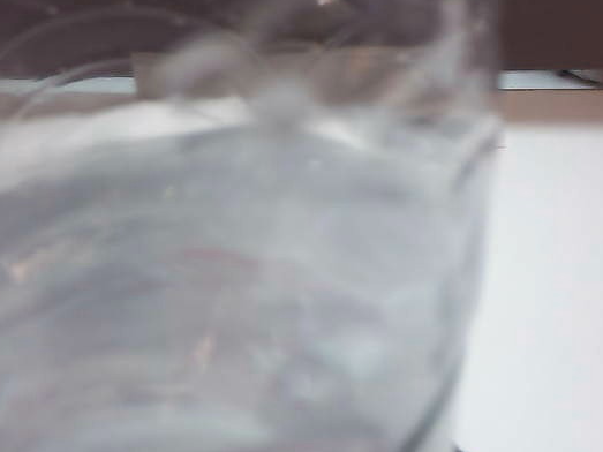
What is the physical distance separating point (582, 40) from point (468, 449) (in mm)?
449

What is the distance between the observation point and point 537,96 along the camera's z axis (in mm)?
522

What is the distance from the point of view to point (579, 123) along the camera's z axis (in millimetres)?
446

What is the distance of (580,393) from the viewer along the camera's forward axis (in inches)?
7.74

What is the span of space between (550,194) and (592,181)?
3.5cm

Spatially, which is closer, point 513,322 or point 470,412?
point 470,412

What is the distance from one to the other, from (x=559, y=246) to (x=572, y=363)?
0.093 m

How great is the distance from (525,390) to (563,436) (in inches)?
0.89

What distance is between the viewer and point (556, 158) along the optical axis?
38.8cm

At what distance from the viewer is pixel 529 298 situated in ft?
0.816

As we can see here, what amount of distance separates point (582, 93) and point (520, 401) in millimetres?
419

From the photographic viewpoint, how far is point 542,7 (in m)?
0.487

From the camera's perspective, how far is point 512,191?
34.7 cm

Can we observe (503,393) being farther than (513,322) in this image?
No

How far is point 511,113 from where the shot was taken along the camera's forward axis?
48.6cm

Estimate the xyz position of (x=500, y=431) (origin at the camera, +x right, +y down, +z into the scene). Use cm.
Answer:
(7.1, 7.3, 18.5)

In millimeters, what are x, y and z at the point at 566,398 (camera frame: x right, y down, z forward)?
(99, 65, 195)

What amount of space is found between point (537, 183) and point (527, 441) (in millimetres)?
217

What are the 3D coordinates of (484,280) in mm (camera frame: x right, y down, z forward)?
(92, 28, 264)

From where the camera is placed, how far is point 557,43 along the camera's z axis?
50.0 cm
